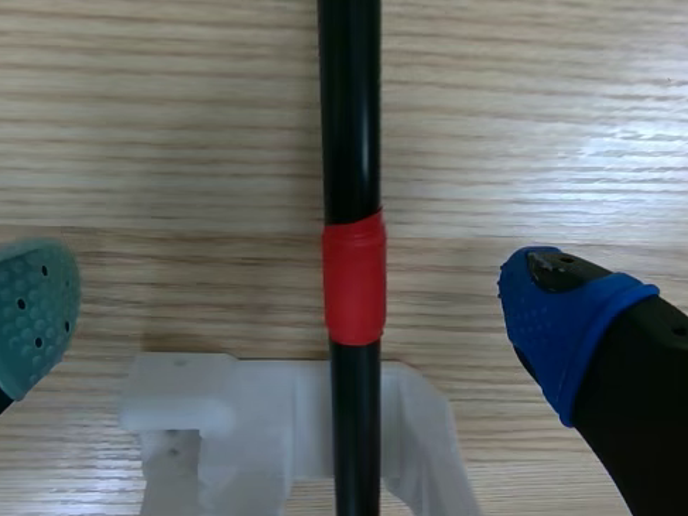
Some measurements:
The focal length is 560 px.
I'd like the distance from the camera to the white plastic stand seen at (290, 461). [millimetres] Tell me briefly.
141mm.
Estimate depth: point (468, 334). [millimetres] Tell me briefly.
About 161mm.
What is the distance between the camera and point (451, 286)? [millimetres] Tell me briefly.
Maybe 153mm.
